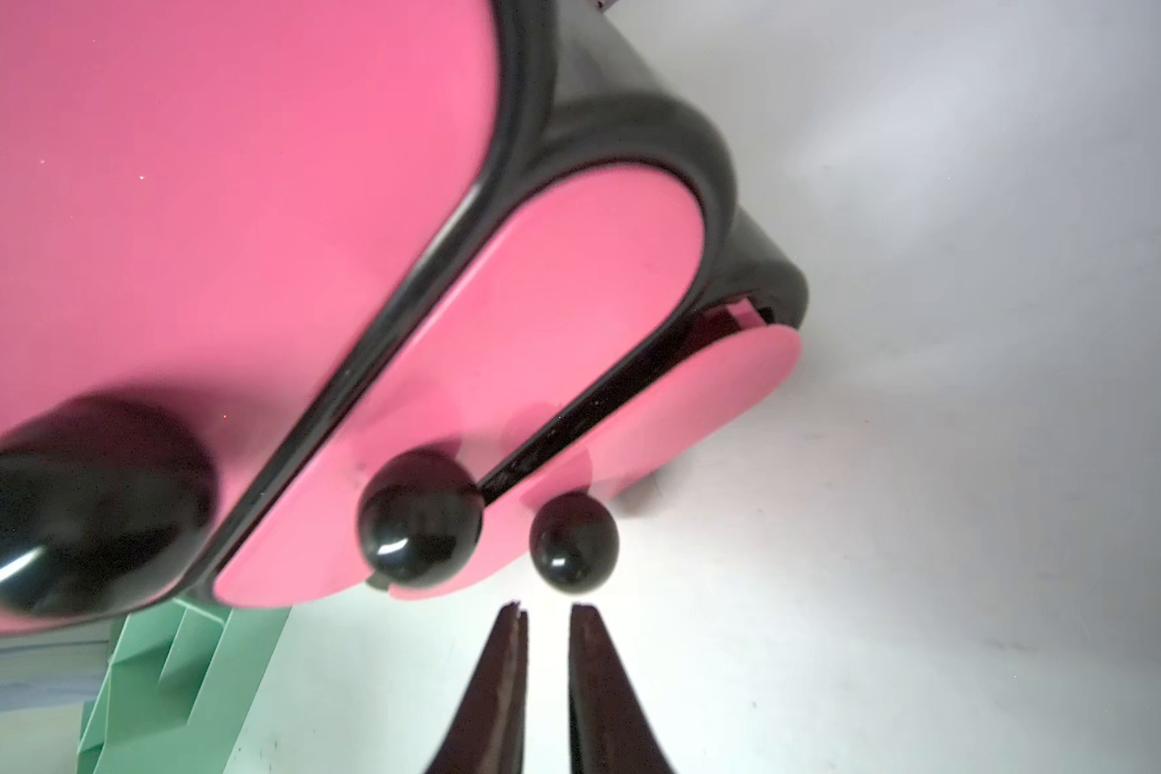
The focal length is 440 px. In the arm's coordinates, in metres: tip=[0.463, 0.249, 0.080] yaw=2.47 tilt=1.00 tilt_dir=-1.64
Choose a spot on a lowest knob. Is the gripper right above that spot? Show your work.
Lowest knob: pixel (575, 552)
Going straight down, the gripper lands at: (694, 592)
Offset right in the image ≈ -0.012 m
Offset up in the image ≈ 0.013 m
Image right, in the arm's axes = (cos(yaw), sin(yaw)) = (cos(2.47), sin(2.47)) = (-0.783, 0.622)
Image up, in the arm's axes = (-sin(yaw), cos(yaw)) = (-0.622, -0.783)
Move = offset right × image right + offset up × image up = -0.012 × (-0.783, 0.622) + 0.013 × (-0.622, -0.783) = (0.001, -0.018) m
Goal = tip + move = (0.463, 0.249) + (0.001, -0.018) = (0.464, 0.231) m
Length of the move = √(0.001² + (-0.018)²) = 0.018 m
Lined up (within 0.02 m)? 0.018 < 0.02, so yes
